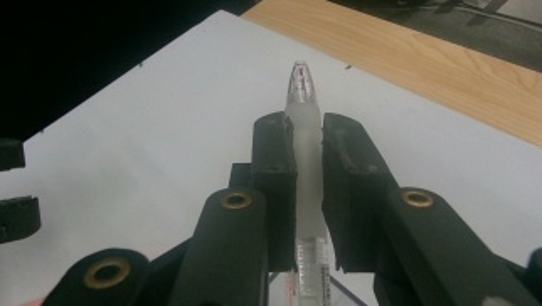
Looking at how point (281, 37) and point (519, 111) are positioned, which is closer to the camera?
point (519, 111)

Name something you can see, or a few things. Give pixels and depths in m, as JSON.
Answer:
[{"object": "pen", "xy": [305, 155], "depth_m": 0.098}]

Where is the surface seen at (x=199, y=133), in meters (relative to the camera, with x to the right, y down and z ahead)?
(-0.065, -0.018, 0.335)

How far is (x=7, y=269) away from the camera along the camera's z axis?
28.5cm

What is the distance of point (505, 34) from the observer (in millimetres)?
1311

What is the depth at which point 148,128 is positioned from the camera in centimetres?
35.3

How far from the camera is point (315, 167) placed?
0.318 ft

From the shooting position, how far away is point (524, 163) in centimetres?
25.5

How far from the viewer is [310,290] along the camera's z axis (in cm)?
8.4

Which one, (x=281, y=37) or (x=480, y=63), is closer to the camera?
(x=480, y=63)

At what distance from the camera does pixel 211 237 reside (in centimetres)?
6.4

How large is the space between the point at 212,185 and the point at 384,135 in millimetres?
144

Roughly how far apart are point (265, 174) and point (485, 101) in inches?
12.29

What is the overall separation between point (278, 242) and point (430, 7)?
1660mm

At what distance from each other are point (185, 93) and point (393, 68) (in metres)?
0.212

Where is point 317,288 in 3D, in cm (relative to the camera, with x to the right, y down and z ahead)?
(1.1, 3.1, 8.4)

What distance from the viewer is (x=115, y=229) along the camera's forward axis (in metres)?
0.289

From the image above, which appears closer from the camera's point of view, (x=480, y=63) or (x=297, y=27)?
(x=480, y=63)
